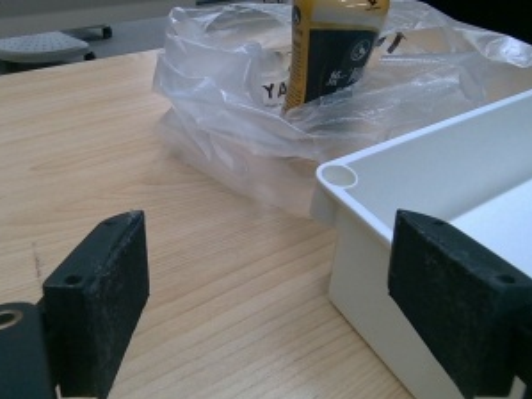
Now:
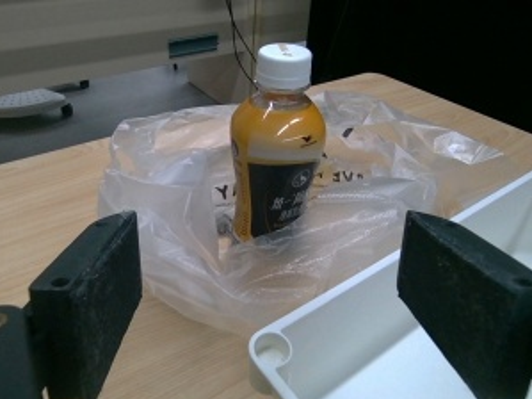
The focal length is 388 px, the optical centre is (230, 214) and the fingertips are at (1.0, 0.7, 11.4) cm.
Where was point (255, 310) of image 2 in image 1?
[319, 148]
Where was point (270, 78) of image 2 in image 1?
out of view
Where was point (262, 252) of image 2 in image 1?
[321, 108]
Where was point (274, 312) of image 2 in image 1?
[338, 151]
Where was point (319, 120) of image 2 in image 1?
out of view
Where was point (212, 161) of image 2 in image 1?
[262, 58]
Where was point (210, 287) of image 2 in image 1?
[275, 125]
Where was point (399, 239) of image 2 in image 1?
[458, 106]
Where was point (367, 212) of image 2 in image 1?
[429, 76]
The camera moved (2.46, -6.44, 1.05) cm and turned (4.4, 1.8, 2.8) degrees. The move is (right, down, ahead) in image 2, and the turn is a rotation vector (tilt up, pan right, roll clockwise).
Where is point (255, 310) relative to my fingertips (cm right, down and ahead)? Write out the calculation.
Same point in image 1: (319, 148)
Lens distortion: small
Without the rotation = (319, 148) rotated by (-4.4, -1.8, -2.8) degrees = (303, 175)
Disparity in y = 175 − 310 = -135 px
Pixels from centre = 175 − 214 = -39 px
Depth = (focal length × move down − pixels from centre × move ahead) / disparity = (388 × (-6.44) − (-39) × 1.05) / (-135) = (-2498.72 − (-40.95)) / (-135) = -2457.77 / (-135) = 18.2 cm
Right of the camera = (x − centre x) × depth / focal length = (255 − 230) × 18.2 / 388 = 1.2 cm
Down from the camera = (y − centre y) × depth / focal length = (310 − 214) × 18.2 / 388 = 4.5 cm
Offset = (right, down, depth) − fingertips = (1.2, 4.5, 18.2) − (1.0, 0.7, 11.4) = (0.2, 3.8, 6.8) cm
Between the fingers? no
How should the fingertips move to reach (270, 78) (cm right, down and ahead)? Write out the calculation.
Same point in image 1: out of view, so can't triangulate
Estimated depth ≈ 20.6 cm
Right of the camera = (x − centre x) × depth / focal length = (270 − 230) × 20.6 / 388 = 2.1 cm
Down from the camera = (y − centre y) × depth / focal length = (78 − 214) × 20.6 / 388 = -7.2 cm
Offset = (right, down, depth) − fingertips = (2.1, -7.2, 20.6) − (1.0, 0.7, 11.4) = (1.1, -7.9, 9.2) cm
Between the fingers? no
